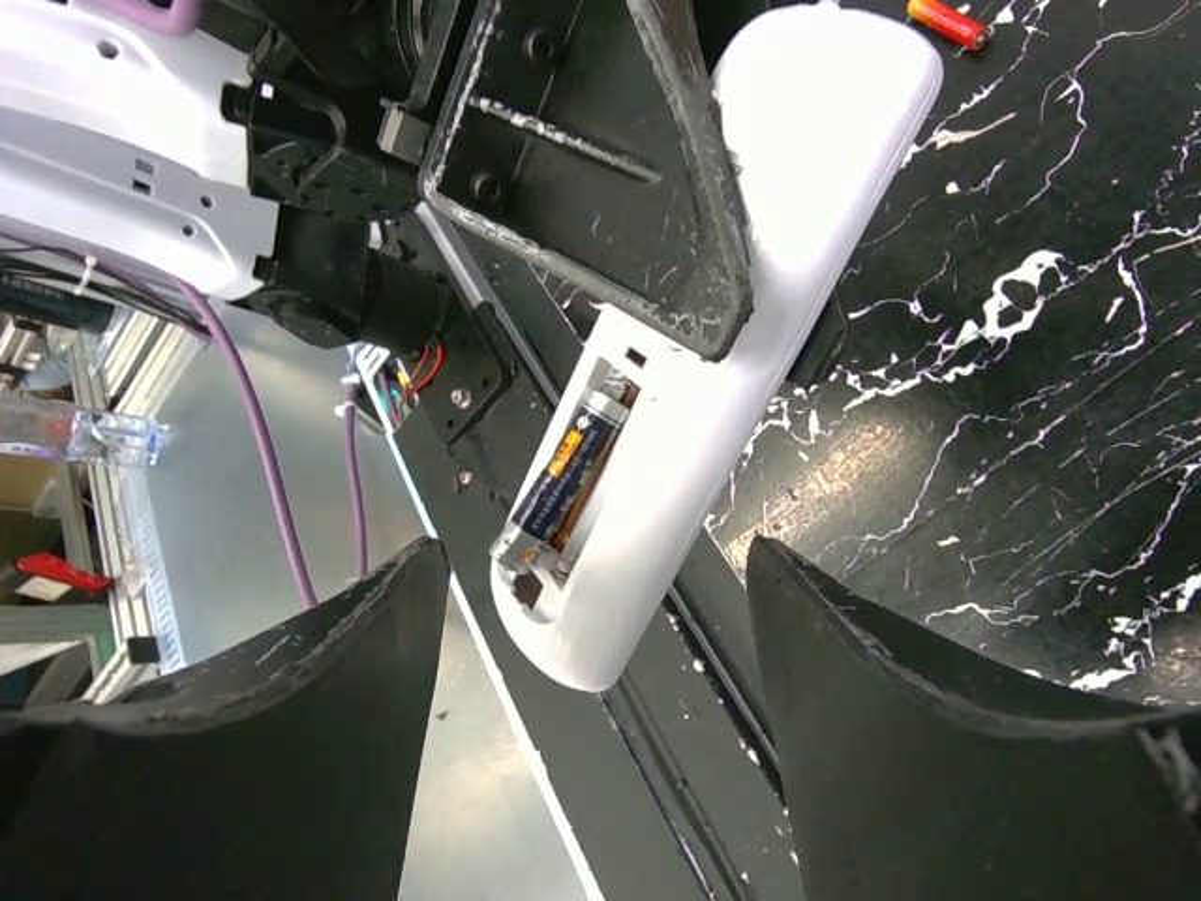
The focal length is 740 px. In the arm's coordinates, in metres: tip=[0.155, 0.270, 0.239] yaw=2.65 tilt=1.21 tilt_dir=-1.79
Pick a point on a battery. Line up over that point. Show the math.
Battery: pixel (597, 417)
Going straight down, the gripper lands at: (599, 554)
Offset right in the image ≈ 0.002 m
Offset up in the image ≈ 0.028 m
Image right, in the arm's axes = (cos(yaw), sin(yaw)) = (cos(2.65), sin(2.65)) = (-0.882, 0.472)
Image up, in the arm's axes = (-sin(yaw), cos(yaw)) = (-0.472, -0.882)
Move = offset right × image right + offset up × image up = 0.002 × (-0.882, 0.472) + 0.028 × (-0.472, -0.882) = (-0.015, -0.024) m
Goal = tip + move = (0.155, 0.270) + (-0.015, -0.024) = (0.140, 0.246) m
Distance to move = √((-0.015)² + (-0.024)²) = 0.028 m
Lined up already (within 0.02 m)? 0.028 ≥ 0.02, so no
